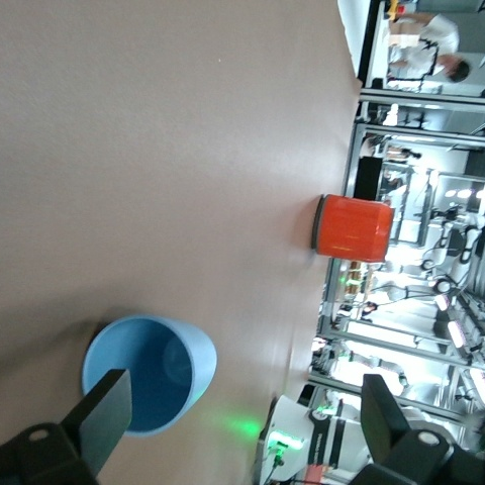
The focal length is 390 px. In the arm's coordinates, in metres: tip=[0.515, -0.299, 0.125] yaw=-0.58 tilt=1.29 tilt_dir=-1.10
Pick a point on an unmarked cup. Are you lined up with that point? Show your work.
Unmarked cup: at (168, 354)
Where the gripper would land, going straight down: (2, 325)
Offset right in the image ≈ 0.104 m
Offset up in the image ≈ -0.131 m
Image right, in the arm's axes = (cos(yaw), sin(yaw)) = (cos(-0.58), sin(-0.58)) = (0.836, -0.548)
Image up, in the arm's axes = (-sin(yaw), cos(yaw)) = (0.548, 0.836)
Move = offset right × image right + offset up × image up = 0.104 × (0.836, -0.548) + (-0.131) × (0.548, 0.836) = (0.015, -0.167) m
Goal = tip + move = (0.515, -0.299) + (0.015, -0.167) = (0.530, -0.466) m
Length of the move = √(0.015² + (-0.167)²) = 0.168 m
Lined up (within 0.02 m)? 0.168 ≥ 0.02, so no
